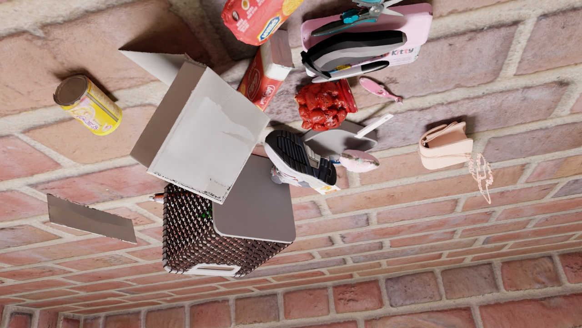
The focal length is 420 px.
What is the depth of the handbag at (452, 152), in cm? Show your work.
Opposite edges: (442, 124), (489, 203)
Real size across the line of sight ≈ 21.6 cm
Size in the image = √((489 - 442)² + (203 - 124)²) = 92 px
Depth = focal length · real size / size in the image = 420 · 21.6 / 92 = 98.6 cm
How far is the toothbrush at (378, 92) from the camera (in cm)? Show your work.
Opposite edges: (359, 79), (402, 104)
Real size across the line of sight ≈ 10.0 cm
Size in the image = √((402 - 359)² + (104 - 79)²) = 50 px
Depth = focal length · real size / size in the image = 420 · 10.0 / 50 = 84.0 cm
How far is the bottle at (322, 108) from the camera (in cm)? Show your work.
Opposite edges: (298, 112), (353, 98)
Real size across the line of sight ≈ 10.8 cm
Size in the image = √((353 - 298)² + (112 - 98)²) = 57 px
Depth = focal length · real size / size in the image = 420 · 10.8 / 57 = 79.6 cm
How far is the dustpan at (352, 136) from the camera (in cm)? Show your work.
Opposite edges: (302, 140), (393, 115)
Real size across the line of sight ≈ 21.7 cm
Size in the image = √((393 - 302)² + (140 - 115)²) = 94 px
Depth = focal length · real size / size in the image = 420 · 21.7 / 94 = 97.0 cm
